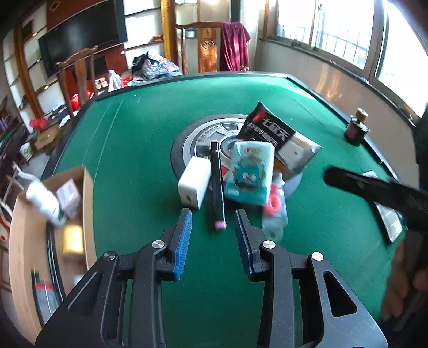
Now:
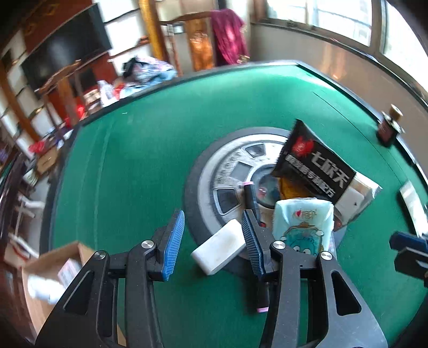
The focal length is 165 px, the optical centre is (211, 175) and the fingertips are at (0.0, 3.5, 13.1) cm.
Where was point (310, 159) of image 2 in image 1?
[262, 123]
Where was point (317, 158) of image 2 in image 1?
[266, 122]
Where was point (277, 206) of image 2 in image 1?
[234, 146]
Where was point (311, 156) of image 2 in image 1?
[262, 121]
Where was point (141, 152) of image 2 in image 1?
[143, 121]
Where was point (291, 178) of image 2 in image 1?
[248, 137]
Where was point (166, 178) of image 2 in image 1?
[160, 136]
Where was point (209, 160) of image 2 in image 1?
[195, 128]
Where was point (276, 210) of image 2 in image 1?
[233, 149]
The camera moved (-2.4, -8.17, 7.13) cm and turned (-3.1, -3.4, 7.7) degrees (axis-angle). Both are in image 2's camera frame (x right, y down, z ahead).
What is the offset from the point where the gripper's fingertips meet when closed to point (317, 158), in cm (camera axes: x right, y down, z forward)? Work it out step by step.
Same point in image 1: (266, 122)
Lens distortion: too large to triangulate
Depth: about 13.8 cm
Right of the camera: about 10.4 cm
Down from the camera: about -1.6 cm
From the fingertips = (right, down, depth) - fingertips = (10.4, -1.6, 13.8) - (0.0, 3.5, 13.1) = (10.4, -5.1, 0.7) cm
Between the fingers? no
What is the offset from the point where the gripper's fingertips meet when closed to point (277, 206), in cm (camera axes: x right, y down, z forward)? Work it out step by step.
Same point in image 1: (234, 146)
Lens distortion: small
Corrected for the turn = (234, 146) rotated by (3.1, 3.4, -7.7) degrees = (240, 133)
Shift in y = 133 - 206 = -73 px
Pixels from centre = 133 - 175 = -42 px
Depth = (focal length * move down - pixels from centre * move ahead) / shift = (165 * (-8.17) - (-42) * 7.13) / (-73) = (-1348.05 - (-299.46)) / (-73) = -1048.59 / (-73) = 14.4 cm
Right of the camera: about 6.2 cm
Down from the camera: about 2.9 cm
From the fingertips = (right, down, depth) - fingertips = (6.2, 2.9, 14.4) - (0.0, 3.5, 13.1) = (6.2, -0.6, 1.3) cm
Between the fingers? no
